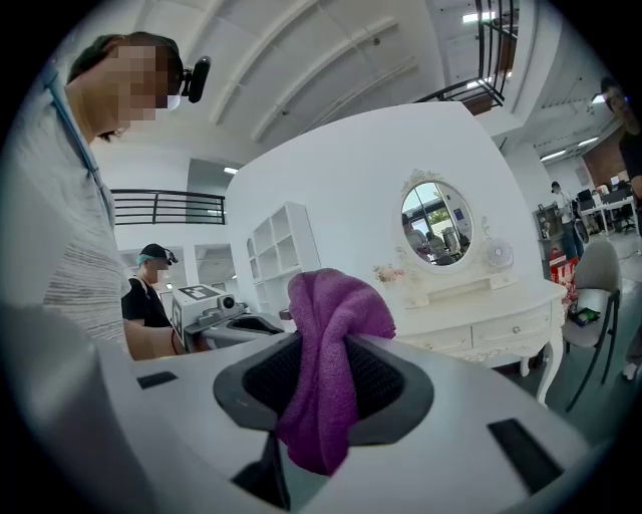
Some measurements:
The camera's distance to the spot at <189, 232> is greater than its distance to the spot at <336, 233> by 1.12 m.
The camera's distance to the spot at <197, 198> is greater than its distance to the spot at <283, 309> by 1.06 m.
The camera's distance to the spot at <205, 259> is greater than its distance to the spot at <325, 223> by 2.12 m.
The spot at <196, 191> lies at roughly 3.05 m from the camera.
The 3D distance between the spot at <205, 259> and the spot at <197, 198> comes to 1.64 m.
